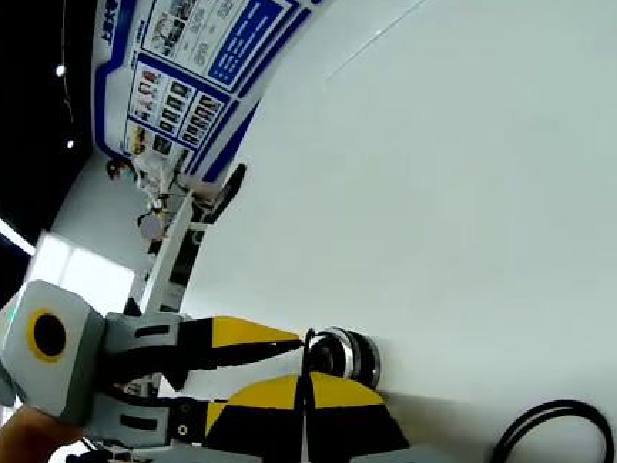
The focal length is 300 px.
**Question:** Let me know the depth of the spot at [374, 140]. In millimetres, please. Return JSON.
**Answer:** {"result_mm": 226}

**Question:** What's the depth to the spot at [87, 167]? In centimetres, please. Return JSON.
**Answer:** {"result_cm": 360.4}

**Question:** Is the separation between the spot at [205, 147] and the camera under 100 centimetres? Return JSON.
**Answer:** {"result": false}

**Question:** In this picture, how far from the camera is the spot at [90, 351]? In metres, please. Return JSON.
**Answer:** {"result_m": 0.133}

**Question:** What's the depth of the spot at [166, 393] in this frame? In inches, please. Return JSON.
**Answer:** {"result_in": 18.1}

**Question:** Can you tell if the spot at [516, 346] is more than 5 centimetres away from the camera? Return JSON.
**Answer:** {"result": true}

